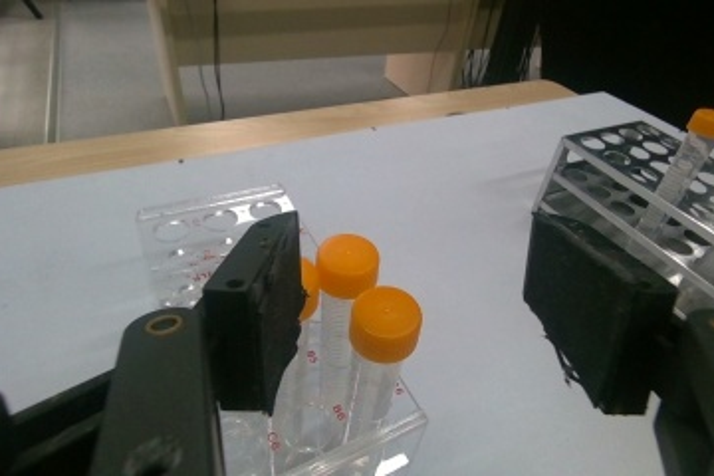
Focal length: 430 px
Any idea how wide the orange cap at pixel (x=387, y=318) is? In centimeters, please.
Roughly 2.0 cm.
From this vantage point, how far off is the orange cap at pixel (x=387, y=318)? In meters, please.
About 0.123 m.
